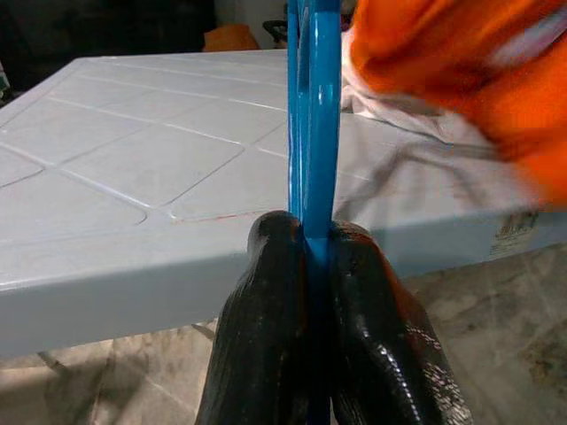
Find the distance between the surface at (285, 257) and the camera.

about 72 millimeters

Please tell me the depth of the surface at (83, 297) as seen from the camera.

about 151 millimeters

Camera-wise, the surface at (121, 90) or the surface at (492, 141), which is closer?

the surface at (492, 141)

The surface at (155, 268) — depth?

about 159 millimeters

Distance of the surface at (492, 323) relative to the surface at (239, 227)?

about 1085 millimeters

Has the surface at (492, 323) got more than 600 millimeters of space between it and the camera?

yes

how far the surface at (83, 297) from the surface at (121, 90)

about 405 millimeters

